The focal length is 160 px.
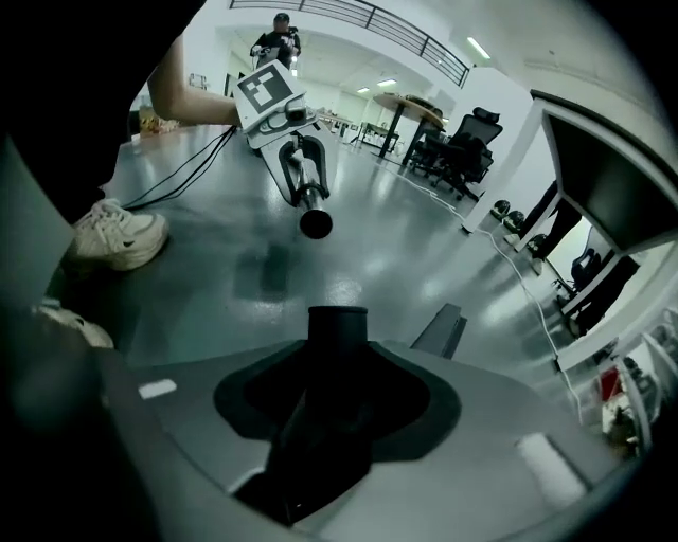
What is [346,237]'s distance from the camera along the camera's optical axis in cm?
34.1

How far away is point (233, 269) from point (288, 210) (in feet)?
0.67

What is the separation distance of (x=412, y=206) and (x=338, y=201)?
356 mm

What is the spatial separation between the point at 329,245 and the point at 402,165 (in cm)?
213.0

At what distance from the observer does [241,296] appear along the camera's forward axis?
0.19 m

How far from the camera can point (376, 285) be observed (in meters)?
0.27

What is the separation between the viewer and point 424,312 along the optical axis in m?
0.25

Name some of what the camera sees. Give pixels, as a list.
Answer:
- black nozzle [336,327]

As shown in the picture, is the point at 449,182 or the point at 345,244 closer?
the point at 345,244

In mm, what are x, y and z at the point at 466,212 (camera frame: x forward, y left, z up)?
(1044, -1009, 419)

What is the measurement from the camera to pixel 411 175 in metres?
1.38

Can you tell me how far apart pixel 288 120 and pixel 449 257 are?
0.48 m

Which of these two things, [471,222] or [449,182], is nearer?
[471,222]

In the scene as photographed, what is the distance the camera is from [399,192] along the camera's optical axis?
2.405 ft

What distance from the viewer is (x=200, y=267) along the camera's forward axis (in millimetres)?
199

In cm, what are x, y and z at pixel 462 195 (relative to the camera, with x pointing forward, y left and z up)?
(137.6, -130.2, 73.8)

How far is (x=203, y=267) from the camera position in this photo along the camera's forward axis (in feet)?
0.66

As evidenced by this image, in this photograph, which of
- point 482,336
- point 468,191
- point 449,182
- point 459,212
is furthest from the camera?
point 468,191
